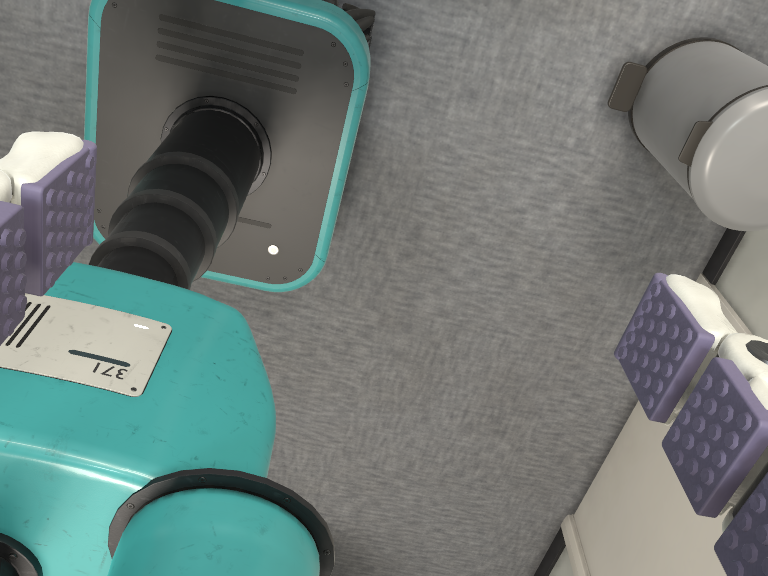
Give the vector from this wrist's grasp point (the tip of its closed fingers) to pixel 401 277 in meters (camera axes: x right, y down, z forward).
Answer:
(0.043, -0.018, 1.528)

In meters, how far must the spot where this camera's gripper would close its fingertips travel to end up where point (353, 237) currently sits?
1.479

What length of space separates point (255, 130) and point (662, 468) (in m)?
1.216

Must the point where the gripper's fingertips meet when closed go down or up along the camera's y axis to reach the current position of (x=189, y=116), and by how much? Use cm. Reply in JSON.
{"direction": "up", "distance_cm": 28.4}

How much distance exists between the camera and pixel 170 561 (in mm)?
447

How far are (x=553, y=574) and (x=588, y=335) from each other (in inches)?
32.59

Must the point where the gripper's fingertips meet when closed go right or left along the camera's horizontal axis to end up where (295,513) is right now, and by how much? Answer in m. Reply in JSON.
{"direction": "left", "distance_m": 0.063}

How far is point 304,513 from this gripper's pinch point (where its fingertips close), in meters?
0.407

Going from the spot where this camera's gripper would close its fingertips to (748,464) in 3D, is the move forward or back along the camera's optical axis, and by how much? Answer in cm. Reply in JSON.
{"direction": "back", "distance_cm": 3.5}

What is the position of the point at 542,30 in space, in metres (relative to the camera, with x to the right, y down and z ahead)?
(0.312, -0.506, 1.387)

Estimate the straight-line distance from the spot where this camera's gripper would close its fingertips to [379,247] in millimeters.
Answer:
1489

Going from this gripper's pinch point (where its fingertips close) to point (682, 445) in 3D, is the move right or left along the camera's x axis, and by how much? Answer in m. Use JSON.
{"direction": "right", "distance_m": 0.056}

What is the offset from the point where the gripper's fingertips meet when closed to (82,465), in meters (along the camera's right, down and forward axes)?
(-0.210, 0.132, 0.346)

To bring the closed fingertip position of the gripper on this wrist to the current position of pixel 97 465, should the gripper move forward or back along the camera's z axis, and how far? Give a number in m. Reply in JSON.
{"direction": "forward", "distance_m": 0.348}

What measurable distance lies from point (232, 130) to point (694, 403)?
1122mm

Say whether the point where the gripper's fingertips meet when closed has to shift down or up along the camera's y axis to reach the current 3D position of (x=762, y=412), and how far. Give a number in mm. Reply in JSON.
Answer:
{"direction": "down", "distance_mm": 27}

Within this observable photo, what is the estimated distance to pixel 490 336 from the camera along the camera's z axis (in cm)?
176.3

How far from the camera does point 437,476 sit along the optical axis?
201.4 cm

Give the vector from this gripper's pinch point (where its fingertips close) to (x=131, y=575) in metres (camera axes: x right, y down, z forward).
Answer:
(-0.159, 0.190, 0.299)

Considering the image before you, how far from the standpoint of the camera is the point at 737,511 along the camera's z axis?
0.386 feet
